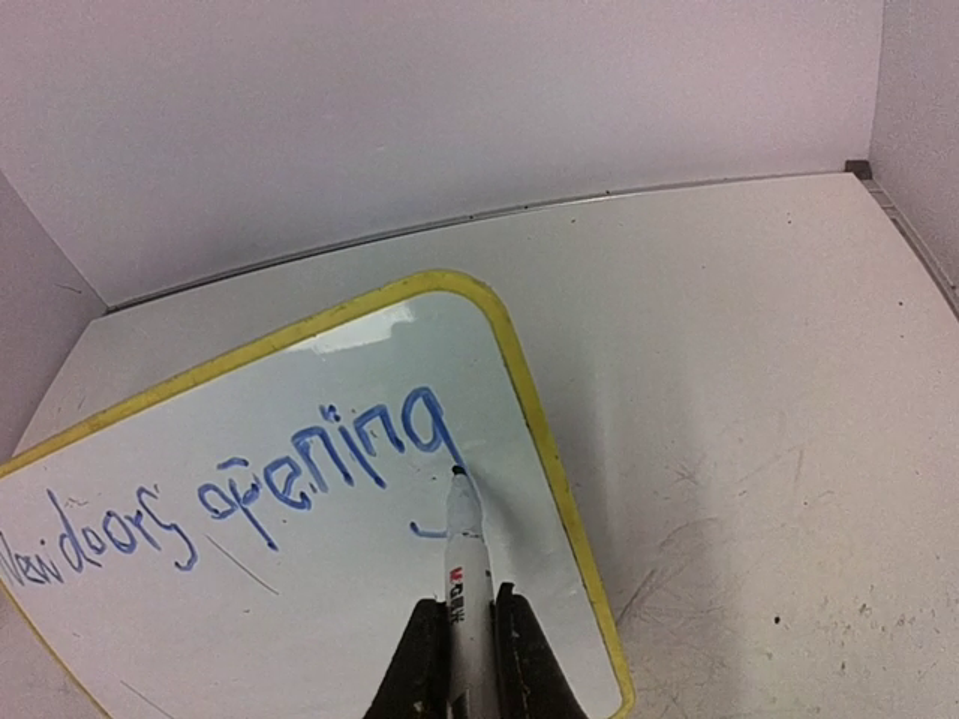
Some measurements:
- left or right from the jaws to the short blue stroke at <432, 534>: left
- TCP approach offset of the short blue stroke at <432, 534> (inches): 2.3
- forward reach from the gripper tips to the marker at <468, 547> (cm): 1.6
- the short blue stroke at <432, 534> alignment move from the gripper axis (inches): 0.6 left, then 1.3 down
